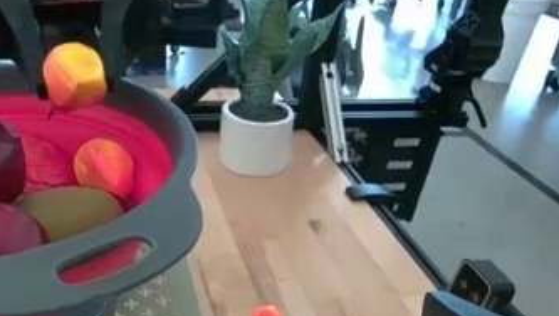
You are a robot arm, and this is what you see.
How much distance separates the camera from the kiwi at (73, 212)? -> 0.243 m.
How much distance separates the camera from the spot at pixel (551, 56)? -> 4.393 m.
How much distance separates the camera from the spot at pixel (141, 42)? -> 0.297 m.
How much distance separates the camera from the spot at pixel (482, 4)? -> 0.860 m.
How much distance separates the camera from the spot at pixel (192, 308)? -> 0.267 m.
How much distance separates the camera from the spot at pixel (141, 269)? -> 0.168 m.
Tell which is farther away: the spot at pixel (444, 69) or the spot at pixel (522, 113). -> The spot at pixel (522, 113).
